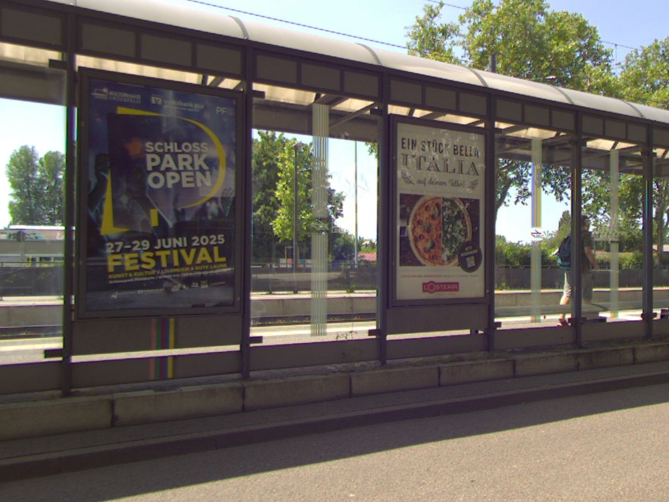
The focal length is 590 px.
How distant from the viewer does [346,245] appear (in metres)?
65.9

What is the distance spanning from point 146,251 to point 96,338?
2.45 feet

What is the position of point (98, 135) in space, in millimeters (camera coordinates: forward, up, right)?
(4718, 863, -1822)

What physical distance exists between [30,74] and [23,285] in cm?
1118

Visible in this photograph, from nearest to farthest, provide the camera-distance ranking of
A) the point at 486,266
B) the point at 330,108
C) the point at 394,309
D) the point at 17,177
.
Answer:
the point at 17,177 < the point at 394,309 < the point at 486,266 < the point at 330,108

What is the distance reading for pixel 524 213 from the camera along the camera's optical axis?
665 cm

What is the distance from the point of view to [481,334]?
21.0 ft

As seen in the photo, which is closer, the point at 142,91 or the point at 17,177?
the point at 17,177

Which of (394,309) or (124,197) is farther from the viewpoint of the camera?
(394,309)

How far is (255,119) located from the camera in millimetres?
7062

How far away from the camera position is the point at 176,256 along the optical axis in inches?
193

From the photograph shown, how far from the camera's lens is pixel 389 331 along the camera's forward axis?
19.2 ft

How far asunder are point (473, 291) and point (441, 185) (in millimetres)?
1164

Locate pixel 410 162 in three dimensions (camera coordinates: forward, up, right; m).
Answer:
(5.98, 0.88, 0.79)

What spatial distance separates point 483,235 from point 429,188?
0.85m

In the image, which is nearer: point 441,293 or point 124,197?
point 124,197

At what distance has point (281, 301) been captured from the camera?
15352mm

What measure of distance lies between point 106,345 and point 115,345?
0.08 meters

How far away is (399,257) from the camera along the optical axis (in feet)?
19.3

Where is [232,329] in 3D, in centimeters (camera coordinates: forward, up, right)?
(515, -65, -88)

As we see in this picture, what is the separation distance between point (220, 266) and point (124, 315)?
828 millimetres

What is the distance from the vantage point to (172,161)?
4.94m

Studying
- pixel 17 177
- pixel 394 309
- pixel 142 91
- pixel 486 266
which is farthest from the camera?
pixel 486 266
